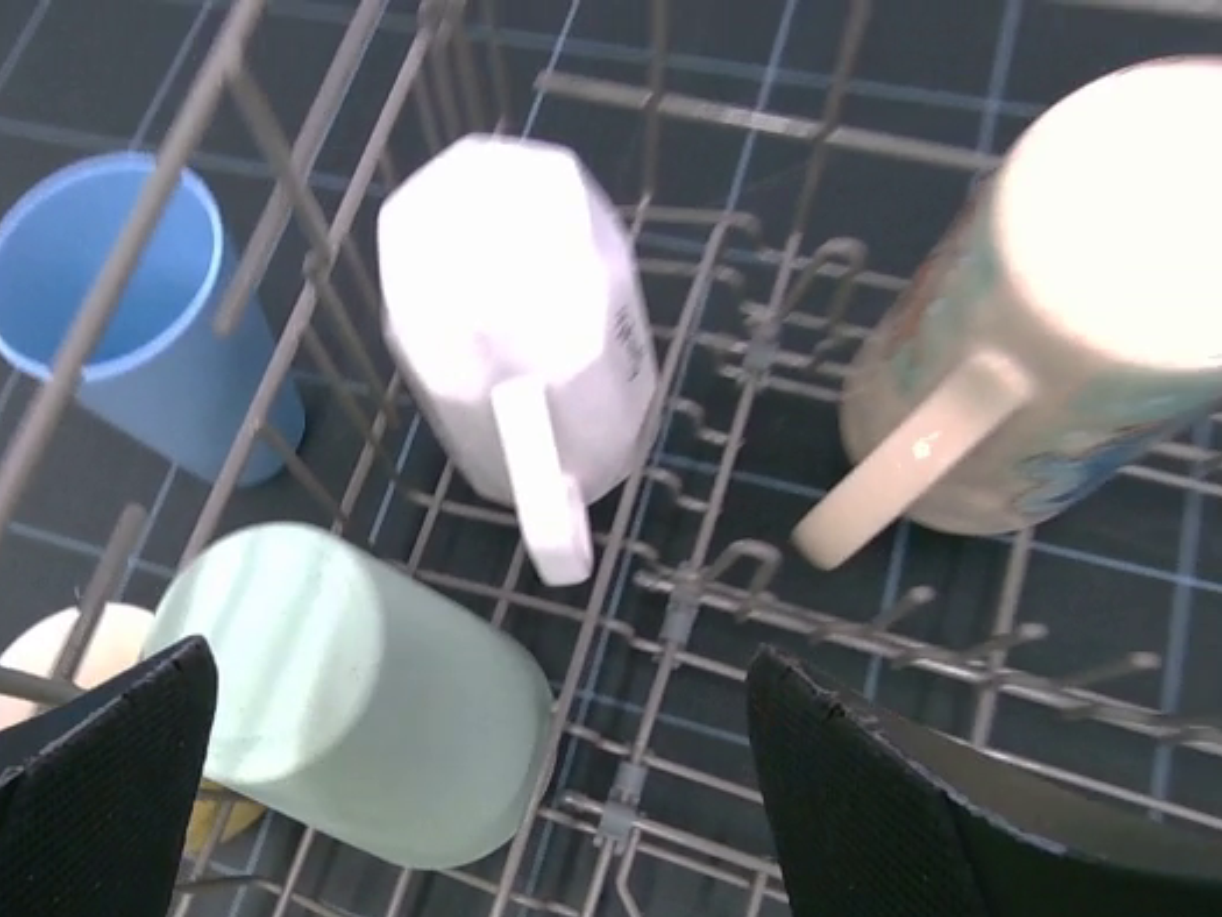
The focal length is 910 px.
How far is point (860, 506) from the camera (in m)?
0.264
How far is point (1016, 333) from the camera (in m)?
0.213
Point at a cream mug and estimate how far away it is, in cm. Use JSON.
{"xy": [1062, 289], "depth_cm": 19.9}
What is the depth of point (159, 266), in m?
0.354
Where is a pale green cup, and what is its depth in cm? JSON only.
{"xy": [357, 690], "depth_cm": 19.5}
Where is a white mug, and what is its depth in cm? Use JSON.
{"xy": [515, 315], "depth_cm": 24.0}
